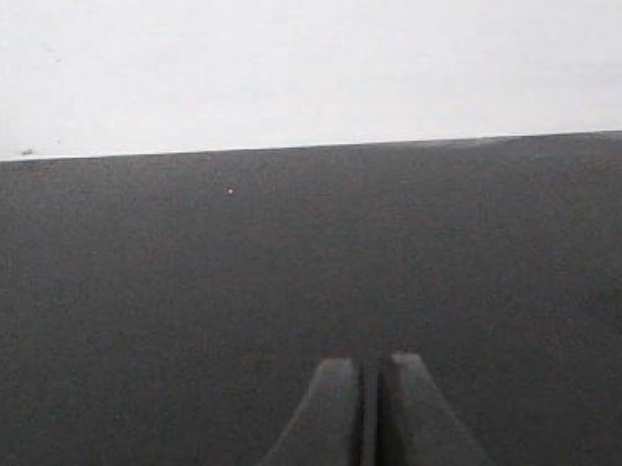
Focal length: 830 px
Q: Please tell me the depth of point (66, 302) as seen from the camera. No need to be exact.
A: Approximately 584 mm.
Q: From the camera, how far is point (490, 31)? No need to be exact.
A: Approximately 836 mm.
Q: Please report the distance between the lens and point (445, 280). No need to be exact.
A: Approximately 576 mm.
